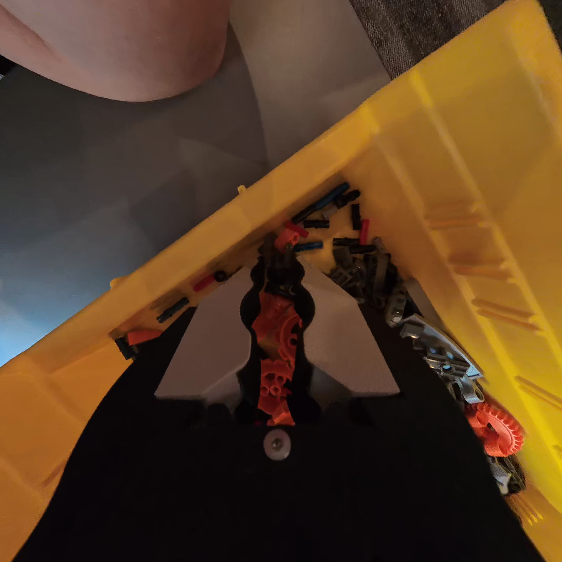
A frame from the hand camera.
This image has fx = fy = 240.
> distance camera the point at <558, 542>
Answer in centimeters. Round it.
15 centimeters.
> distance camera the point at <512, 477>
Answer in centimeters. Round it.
16 centimeters.
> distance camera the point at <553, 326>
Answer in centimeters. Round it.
8 centimeters.
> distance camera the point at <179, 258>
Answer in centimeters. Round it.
11 centimeters.
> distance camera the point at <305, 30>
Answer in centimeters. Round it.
13 centimeters.
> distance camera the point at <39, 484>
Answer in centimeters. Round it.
10 centimeters.
